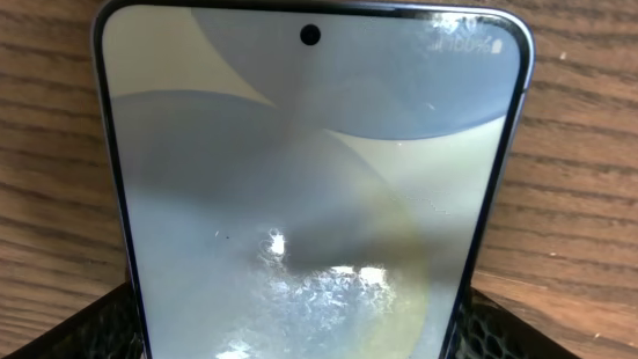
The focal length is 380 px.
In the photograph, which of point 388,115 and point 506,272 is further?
point 506,272

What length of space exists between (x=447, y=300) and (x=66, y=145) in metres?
0.088

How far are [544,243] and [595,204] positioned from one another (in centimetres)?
1.5

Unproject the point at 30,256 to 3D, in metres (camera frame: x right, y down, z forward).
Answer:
(-0.070, 0.019, 0.088)

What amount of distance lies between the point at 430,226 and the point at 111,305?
68mm

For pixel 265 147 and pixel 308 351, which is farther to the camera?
pixel 308 351

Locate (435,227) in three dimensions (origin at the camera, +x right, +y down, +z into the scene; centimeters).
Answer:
(2.3, 0.9, 7.5)

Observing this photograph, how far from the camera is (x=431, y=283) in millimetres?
81

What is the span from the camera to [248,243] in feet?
0.249

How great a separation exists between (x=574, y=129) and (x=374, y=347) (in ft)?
0.218

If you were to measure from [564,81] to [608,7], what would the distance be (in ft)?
0.048

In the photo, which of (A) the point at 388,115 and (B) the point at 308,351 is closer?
(A) the point at 388,115

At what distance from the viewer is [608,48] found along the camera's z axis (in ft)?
0.249

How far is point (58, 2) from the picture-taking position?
0.065 metres

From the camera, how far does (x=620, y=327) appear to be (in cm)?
11.1

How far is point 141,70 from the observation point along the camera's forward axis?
2.39 inches

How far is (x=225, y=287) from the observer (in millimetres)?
81

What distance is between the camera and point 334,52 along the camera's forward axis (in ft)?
0.195

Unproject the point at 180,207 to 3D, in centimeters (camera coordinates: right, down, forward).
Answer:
(-2.7, 0.5, 7.2)

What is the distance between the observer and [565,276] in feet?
0.331
